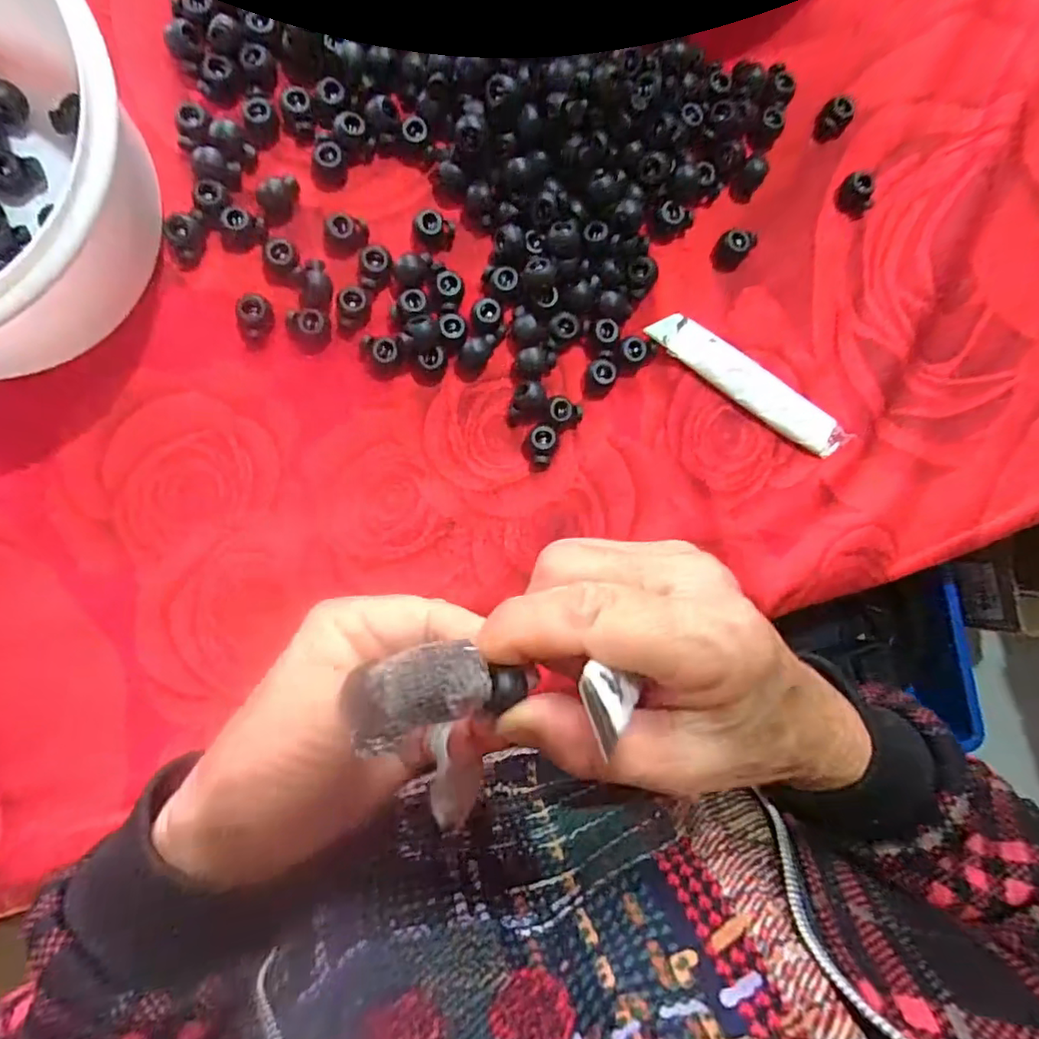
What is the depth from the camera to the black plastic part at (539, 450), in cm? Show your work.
Edges: (541, 424), (541, 470)
Physical span across the view ≈ 2.2 cm
Span in the image = 470 - 424 = 46 px
Focal length ≈ 580 px
Distance from the camera = focal length * physical span / span in the image = 580 * 2.2 / 46 = 27.7 cm
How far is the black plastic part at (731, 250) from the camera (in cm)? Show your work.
Edges: (746, 230), (717, 270)
Physical span across the view ≈ 2.5 cm
Span in the image = sqrt((746 - 717)^2 + (270 - 230)^2) = 49 px
Distance from the camera = focal length * physical span / span in the image = 580 * 2.5 / 49 = 29.6 cm
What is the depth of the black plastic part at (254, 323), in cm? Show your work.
Edges: (254, 293), (254, 347)
Physical span across the view ≈ 2.4 cm
Span in the image = 347 - 293 = 54 px
Distance from the camera = focal length * physical span / span in the image = 580 * 2.4 / 54 = 25.8 cm
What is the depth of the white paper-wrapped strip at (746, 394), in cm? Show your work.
Edges: (659, 320), (838, 449)
Physical span across the view ≈ 10.9 cm
Span in the image = sqrt((838 - 659)^2 + (449 - 320)^2) = 221 px
Distance from the camera = focal length * physical span / span in the image = 580 * 10.9 / 221 = 28.6 cm
